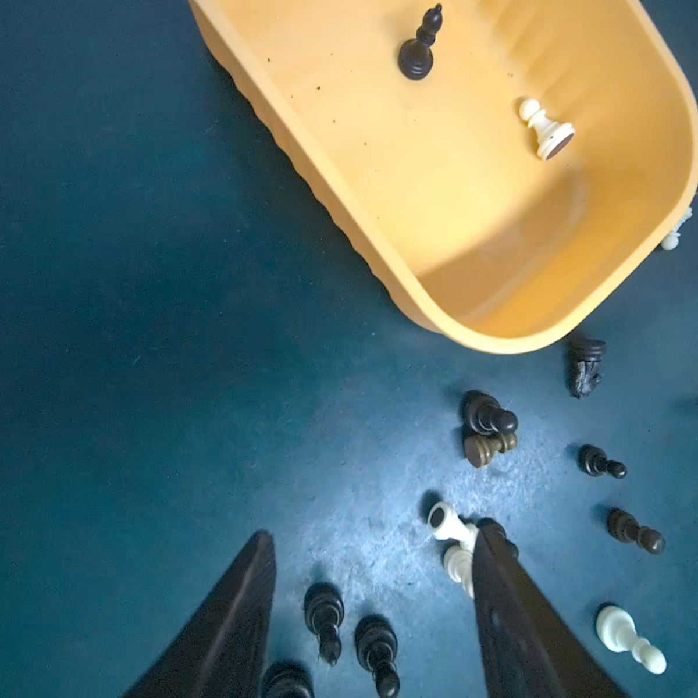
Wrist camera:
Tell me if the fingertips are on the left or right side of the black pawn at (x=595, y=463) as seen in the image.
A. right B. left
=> B.
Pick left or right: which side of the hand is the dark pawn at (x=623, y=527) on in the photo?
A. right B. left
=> A.
